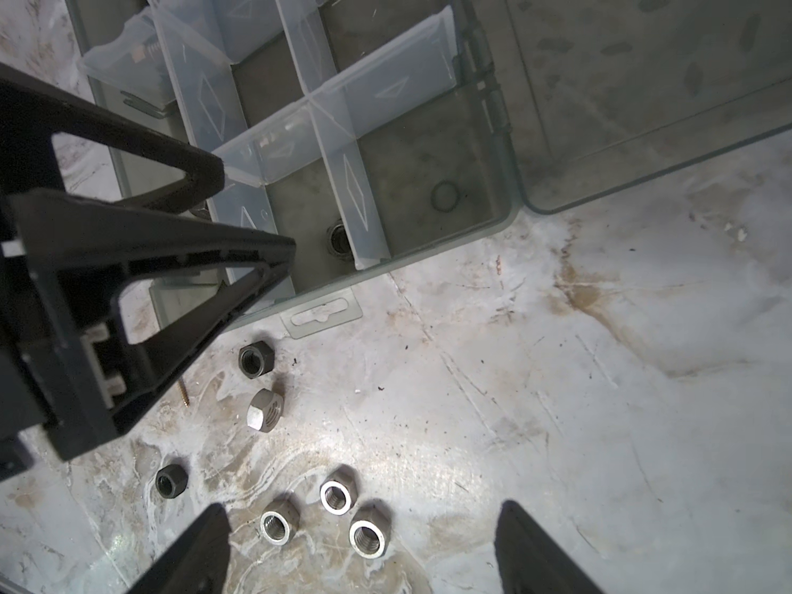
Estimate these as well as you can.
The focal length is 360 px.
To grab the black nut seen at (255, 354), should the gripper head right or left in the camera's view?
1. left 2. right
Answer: 1.
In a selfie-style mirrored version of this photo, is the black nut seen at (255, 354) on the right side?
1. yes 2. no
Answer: 1.
